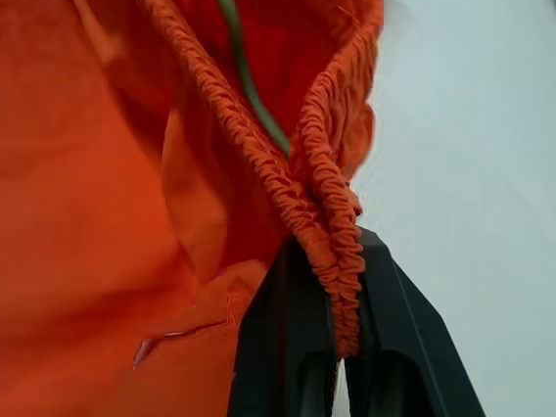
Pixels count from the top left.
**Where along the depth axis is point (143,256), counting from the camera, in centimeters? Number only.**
16.1

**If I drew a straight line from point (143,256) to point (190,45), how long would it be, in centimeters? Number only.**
10.2

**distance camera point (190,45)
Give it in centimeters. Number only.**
8.5

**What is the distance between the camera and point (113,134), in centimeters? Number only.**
18.6

